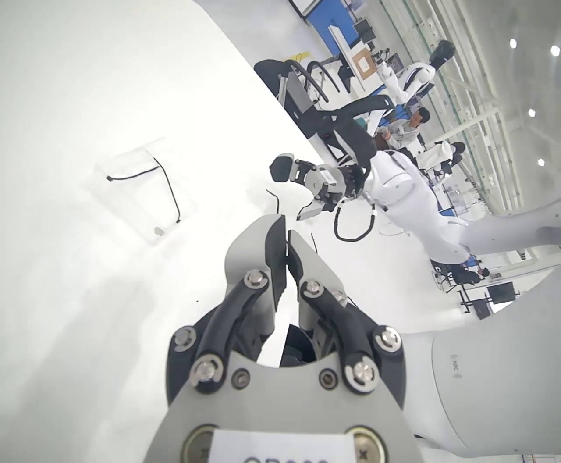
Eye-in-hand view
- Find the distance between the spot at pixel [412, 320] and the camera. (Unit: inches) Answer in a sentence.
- The image puts the spot at pixel [412, 320] at a depth of 104.5 in.
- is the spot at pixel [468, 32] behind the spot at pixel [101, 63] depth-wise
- yep
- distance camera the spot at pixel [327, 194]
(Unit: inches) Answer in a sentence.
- The spot at pixel [327, 194] has a depth from the camera of 14.1 in.
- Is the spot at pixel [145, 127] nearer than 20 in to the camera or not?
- yep
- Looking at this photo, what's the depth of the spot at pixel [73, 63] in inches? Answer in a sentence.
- Measured from the camera, the spot at pixel [73, 63] is 9.4 in away.
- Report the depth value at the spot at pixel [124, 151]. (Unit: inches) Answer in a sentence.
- The distance from the camera to the spot at pixel [124, 151] is 10.0 in.
